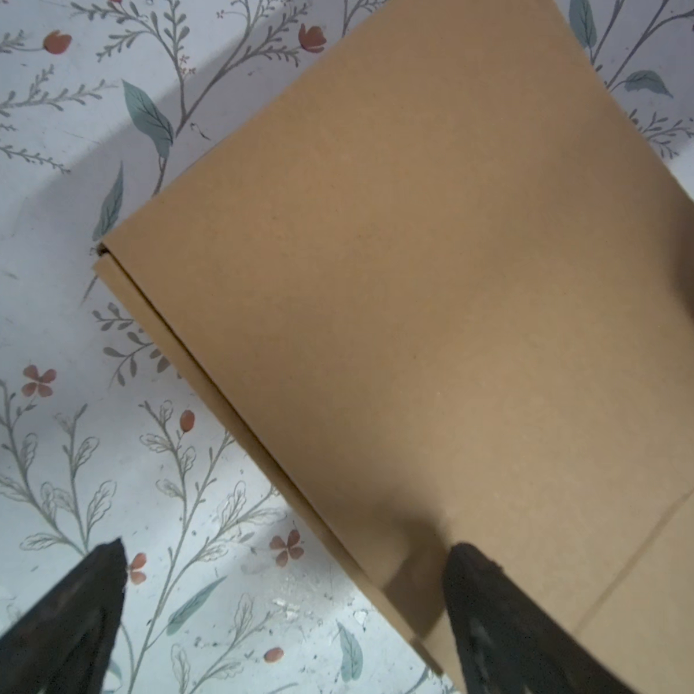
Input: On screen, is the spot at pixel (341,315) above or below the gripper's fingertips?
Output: Above
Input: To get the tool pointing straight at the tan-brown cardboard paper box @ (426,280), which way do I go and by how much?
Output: Right: 1.5 inches / up: 2.1 inches
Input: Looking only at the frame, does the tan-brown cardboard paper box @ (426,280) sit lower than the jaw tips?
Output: No
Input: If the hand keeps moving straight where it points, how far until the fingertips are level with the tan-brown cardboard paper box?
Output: 1.6 inches
